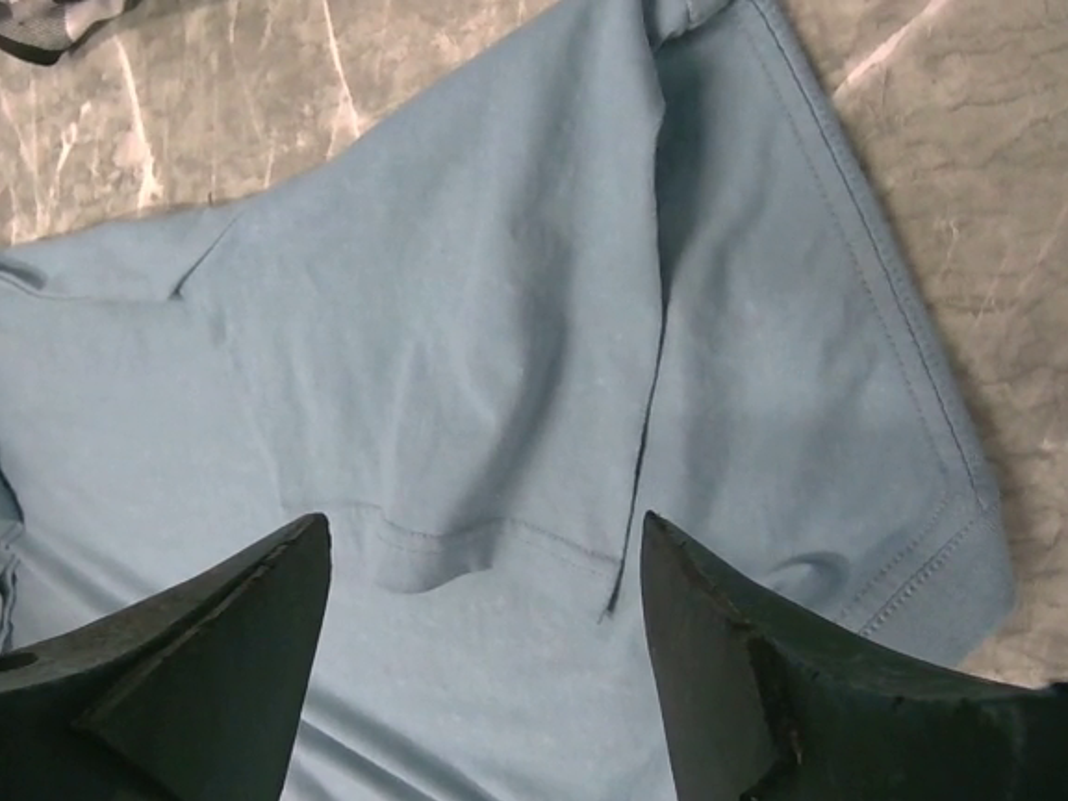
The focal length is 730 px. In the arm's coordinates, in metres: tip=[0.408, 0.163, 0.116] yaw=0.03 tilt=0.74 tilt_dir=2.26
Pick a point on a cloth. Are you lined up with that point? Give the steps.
Cloth: at (594, 292)
Going straight down, the gripper lands at: (650, 414)
Gap right in the image ~ -0.020 m
Gap up in the image ~ 0.038 m
Image right, in the arm's axes = (cos(yaw), sin(yaw)) = (cos(0.03), sin(0.03)) = (1.000, 0.030)
Image up, in the arm's axes = (-sin(yaw), cos(yaw)) = (-0.030, 1.000)
Move = gap right * image right + gap up * image up = -0.020 * (1.000, 0.030) + 0.038 * (-0.030, 1.000) = (-0.021, 0.037) m
New position = tip + move = (0.408, 0.163) + (-0.021, 0.037) = (0.387, 0.200) m
Length of the move = sqrt((-0.021)**2 + 0.037**2) = 0.043 m
Lined up (within 0.02 m)? 0.043 >= 0.02, so no
